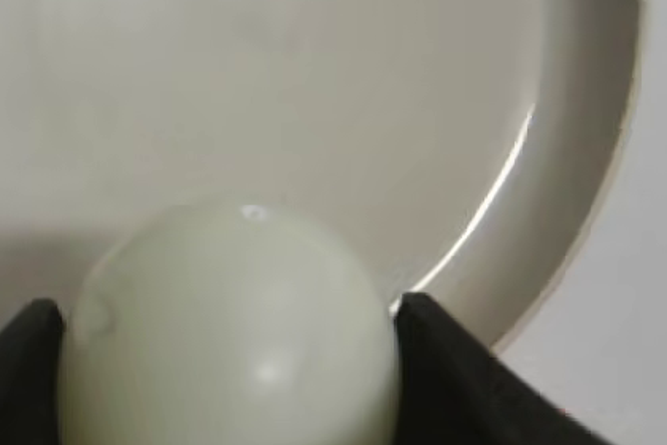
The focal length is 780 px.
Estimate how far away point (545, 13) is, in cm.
21.9
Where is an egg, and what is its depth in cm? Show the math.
Position in the image: (227, 398)
Opposite edges: (59, 375), (394, 425)
Size in the image = √((394 − 59)² + (425 − 375)²) = 339 px
Actual size ≈ 4.5 cm
Depth = focal length × actual size / size in the image = 780 × 4.5 / 339 = 10.4 cm
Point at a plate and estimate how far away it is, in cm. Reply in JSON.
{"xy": [553, 183], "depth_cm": 21.7}
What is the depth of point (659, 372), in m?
0.251
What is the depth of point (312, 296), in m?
0.101
